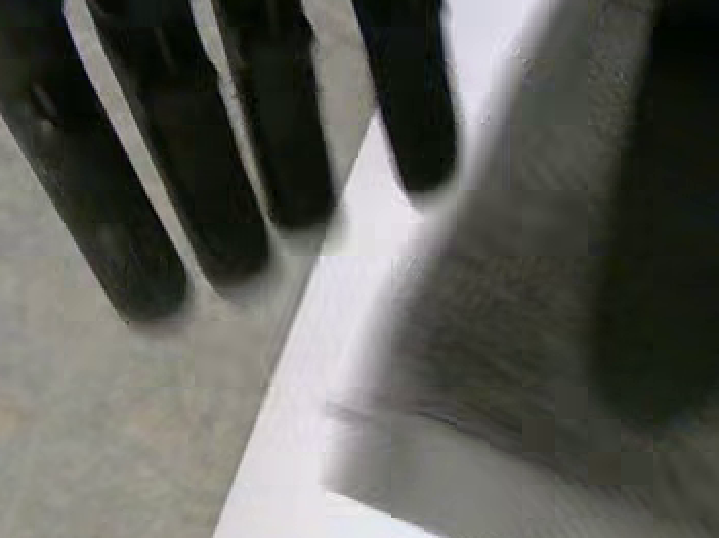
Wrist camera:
**Determine whether the point at (193,430) is positioned at a distance of less than 0.2 metres from the camera. (Y/N)**
N

**Find which of the point at (23,399) and the point at (359,76) lies farther from the camera.**
point at (359,76)

**please estimate depth for the point at (289,352)
(in meters) Number only.**
0.506

**How far away from the viewer does the point at (78,377) sit? (in meters) Number only.**
0.479

**What distance separates the point at (146,508) from the camera? (in meters) Number only.**
0.490

**Give me the depth of the point at (99,289). (in meters) Number only.**
0.485

